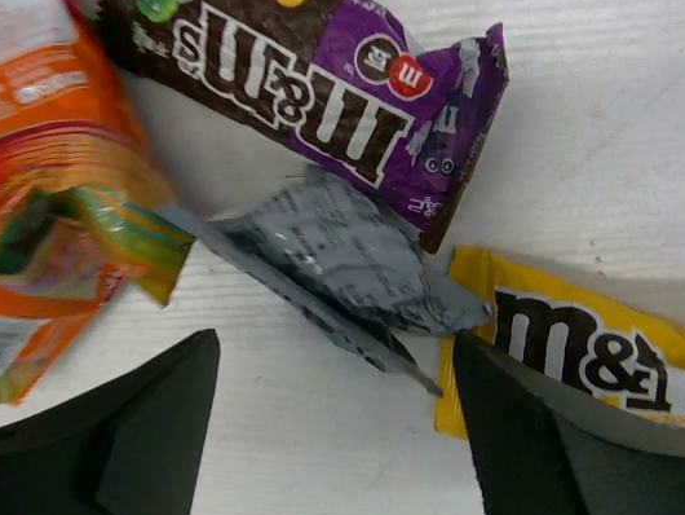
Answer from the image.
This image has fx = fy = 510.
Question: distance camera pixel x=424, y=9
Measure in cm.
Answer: Depth: 14.4 centimeters.

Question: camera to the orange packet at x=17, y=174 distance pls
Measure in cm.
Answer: I'd estimate 12.3 centimeters.

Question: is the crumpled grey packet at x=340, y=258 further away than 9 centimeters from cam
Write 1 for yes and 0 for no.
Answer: 1

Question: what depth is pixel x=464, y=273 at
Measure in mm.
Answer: 159 millimeters.

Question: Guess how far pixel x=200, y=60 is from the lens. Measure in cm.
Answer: 14.0 centimeters.

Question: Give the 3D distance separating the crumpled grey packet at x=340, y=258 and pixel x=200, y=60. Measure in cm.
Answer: Estimated: 6.6 centimeters.

